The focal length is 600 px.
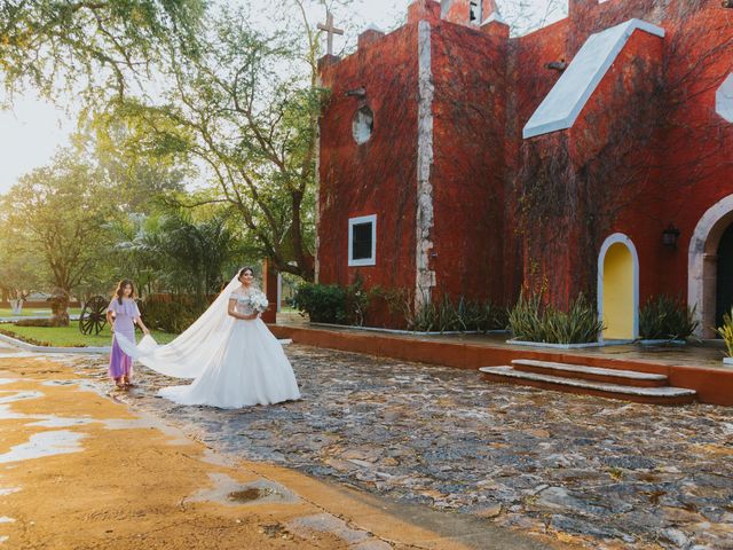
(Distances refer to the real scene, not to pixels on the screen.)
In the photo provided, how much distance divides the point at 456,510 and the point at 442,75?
11.6 m

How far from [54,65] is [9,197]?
14.1 metres

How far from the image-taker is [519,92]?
14281 millimetres

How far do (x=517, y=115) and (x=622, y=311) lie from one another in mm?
5352

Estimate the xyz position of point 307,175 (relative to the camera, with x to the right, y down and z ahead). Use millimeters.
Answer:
(-1826, -3067, 18594)

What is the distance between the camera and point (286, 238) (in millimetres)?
20141

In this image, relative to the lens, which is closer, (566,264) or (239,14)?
(566,264)

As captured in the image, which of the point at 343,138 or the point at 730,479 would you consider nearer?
the point at 730,479

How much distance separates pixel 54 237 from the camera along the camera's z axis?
21266 millimetres

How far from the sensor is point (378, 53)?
1494cm

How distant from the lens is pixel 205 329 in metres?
7.93

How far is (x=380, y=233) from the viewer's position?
48.0 feet

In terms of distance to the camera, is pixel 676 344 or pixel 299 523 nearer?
pixel 299 523

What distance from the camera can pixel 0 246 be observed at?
25578mm

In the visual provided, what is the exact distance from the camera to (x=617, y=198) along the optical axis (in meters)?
11.1

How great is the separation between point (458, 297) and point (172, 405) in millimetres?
8031

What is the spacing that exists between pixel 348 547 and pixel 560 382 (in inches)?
229

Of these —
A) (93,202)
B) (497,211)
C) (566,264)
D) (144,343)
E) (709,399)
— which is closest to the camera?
(709,399)

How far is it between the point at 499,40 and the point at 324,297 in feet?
24.8

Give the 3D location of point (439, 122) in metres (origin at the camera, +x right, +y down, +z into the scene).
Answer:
(1.62, -3.42, 13.41)

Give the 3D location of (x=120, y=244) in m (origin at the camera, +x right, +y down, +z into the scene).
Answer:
(-7.01, -0.87, 17.14)

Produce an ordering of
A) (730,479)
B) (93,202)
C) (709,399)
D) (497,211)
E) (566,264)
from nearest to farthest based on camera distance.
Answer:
(730,479), (709,399), (566,264), (497,211), (93,202)

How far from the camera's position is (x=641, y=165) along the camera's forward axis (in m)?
11.5
